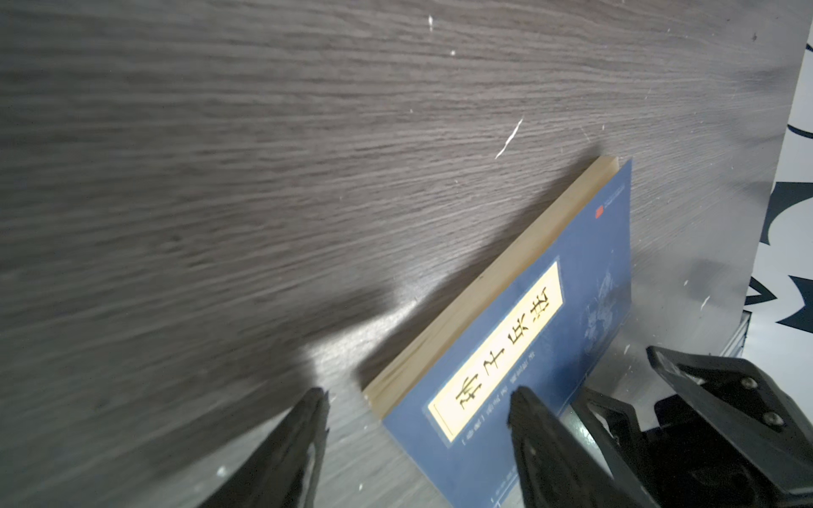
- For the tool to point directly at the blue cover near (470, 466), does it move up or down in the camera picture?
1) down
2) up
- 1
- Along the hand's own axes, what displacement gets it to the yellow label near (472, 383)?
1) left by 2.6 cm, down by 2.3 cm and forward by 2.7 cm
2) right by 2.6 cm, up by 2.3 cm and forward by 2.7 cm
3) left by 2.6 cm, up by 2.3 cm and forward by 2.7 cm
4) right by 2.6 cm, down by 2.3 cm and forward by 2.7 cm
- 4
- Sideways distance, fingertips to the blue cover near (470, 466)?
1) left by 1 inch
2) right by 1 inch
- 2
